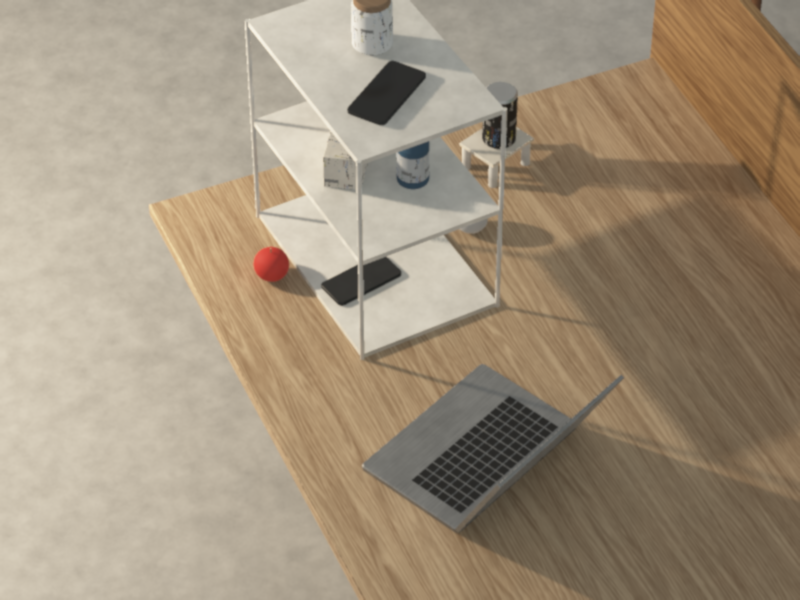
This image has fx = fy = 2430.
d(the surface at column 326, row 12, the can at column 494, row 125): 1.6 ft
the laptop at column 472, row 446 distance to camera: 13.9 ft
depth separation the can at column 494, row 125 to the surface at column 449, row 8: 6.2 ft
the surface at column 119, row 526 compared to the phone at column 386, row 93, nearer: The phone at column 386, row 93
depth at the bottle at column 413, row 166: 14.2 ft
